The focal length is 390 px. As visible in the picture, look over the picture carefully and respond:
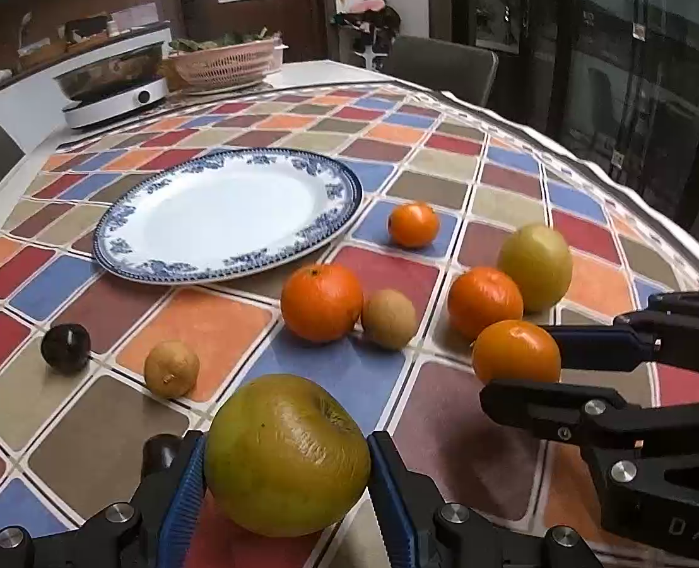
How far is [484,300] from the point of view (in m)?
0.181

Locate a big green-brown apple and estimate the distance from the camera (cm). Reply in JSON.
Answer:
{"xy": [287, 454], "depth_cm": 9.0}

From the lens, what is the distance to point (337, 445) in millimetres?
98

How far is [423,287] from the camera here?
233 millimetres

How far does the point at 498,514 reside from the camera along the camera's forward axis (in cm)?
12.8

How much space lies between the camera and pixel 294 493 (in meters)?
0.087

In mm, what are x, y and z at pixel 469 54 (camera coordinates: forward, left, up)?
(728, -283, 513)

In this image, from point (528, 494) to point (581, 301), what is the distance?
148mm

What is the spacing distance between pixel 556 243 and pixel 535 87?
5.325 feet

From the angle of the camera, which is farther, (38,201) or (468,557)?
(38,201)

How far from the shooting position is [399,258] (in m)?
0.254

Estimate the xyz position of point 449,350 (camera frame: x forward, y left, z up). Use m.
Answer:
(0.195, -0.052, -0.033)

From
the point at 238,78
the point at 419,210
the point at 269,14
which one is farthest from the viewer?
the point at 269,14

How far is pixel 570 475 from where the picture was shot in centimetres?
13.9

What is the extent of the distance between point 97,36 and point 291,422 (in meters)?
2.195

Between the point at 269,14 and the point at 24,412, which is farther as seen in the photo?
the point at 269,14

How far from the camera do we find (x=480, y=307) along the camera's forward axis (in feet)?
0.594

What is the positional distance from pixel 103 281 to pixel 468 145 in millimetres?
428
